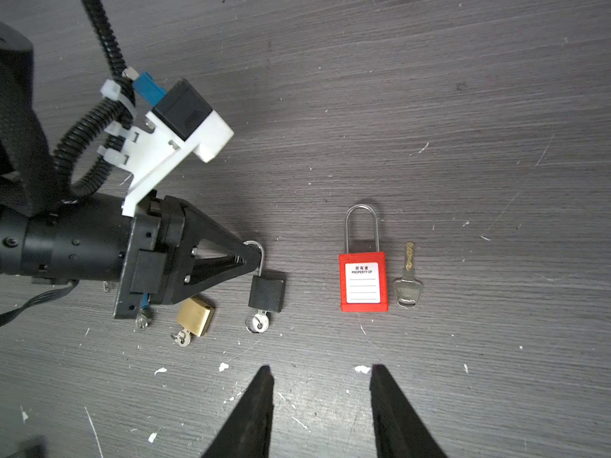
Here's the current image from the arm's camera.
To stop the red padlock at (363, 283) from being pushed sideways into the black padlock at (266, 292), which side of the red padlock at (363, 283) should a stopper go on, left or right, as the camera sees it? Return JSON.
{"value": "left"}

Which direction, as seen by the camera, would carry the black padlock at (266, 292) toward the red padlock at (363, 283) rather than away from it: right or left? Return JSON.
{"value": "right"}

